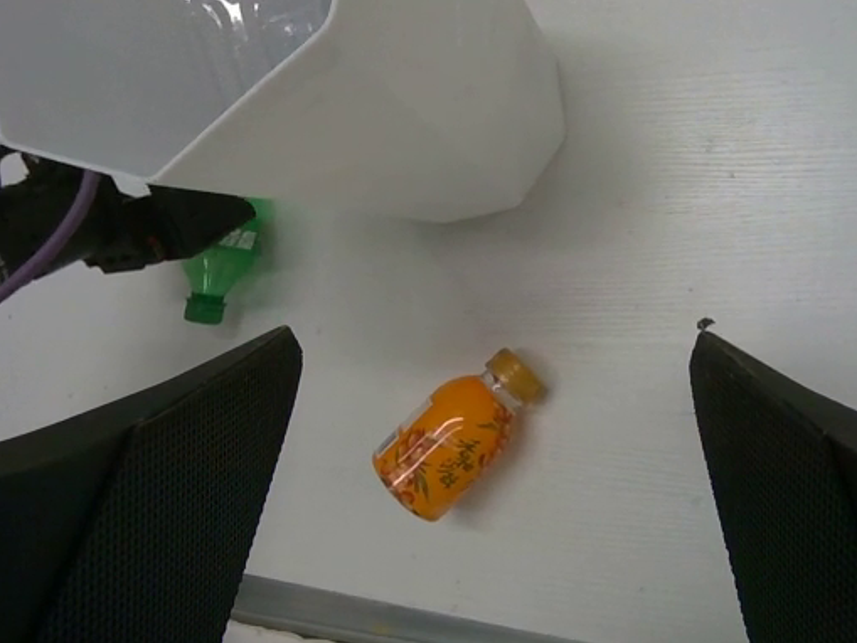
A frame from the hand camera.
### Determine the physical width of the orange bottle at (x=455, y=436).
0.058 m.

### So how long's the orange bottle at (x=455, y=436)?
0.118 m.

